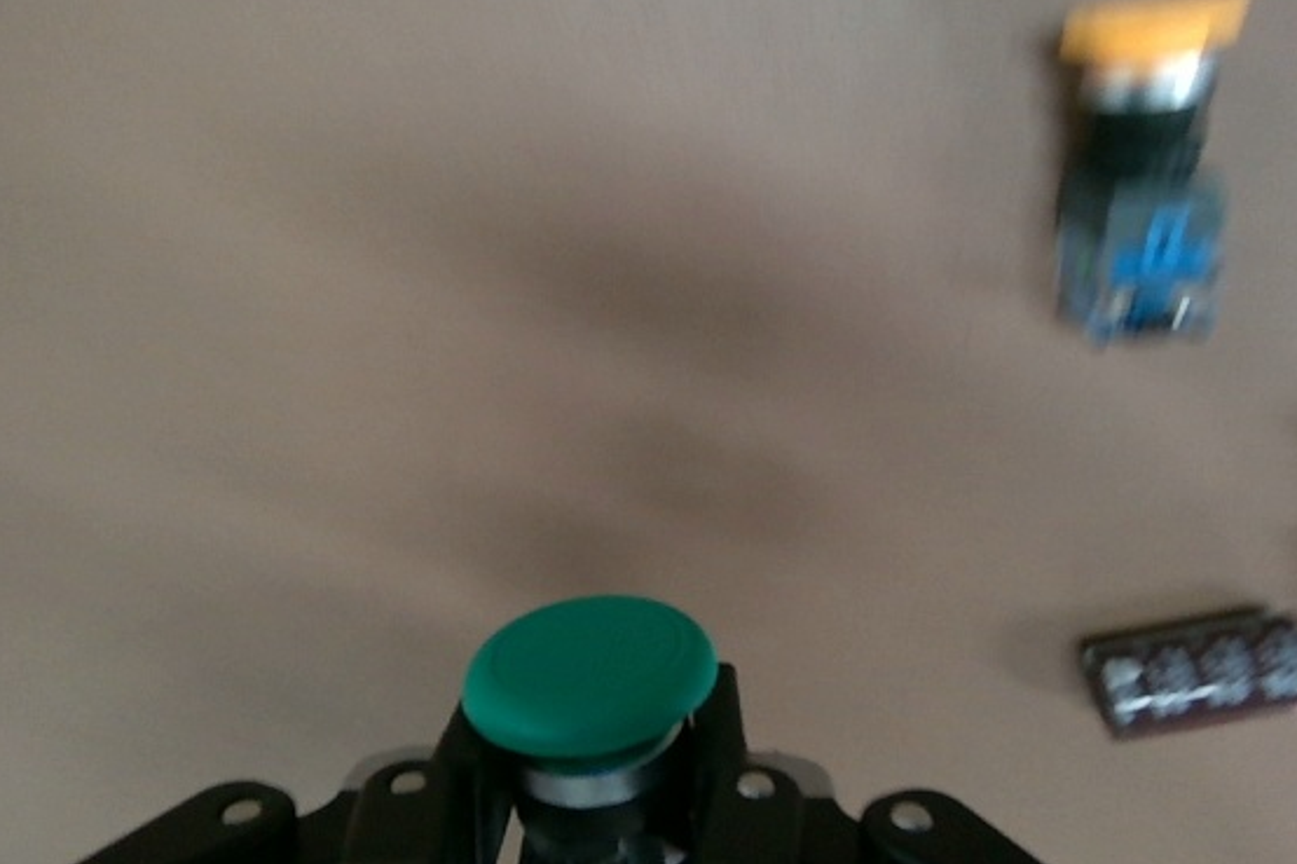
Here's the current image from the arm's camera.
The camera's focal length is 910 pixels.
need width of the green button located at 588,677
I need it in mm.
Answer:
38
Looking at this photo, what's the depth of the green button located at 588,677 (mm)?
Answer:
138
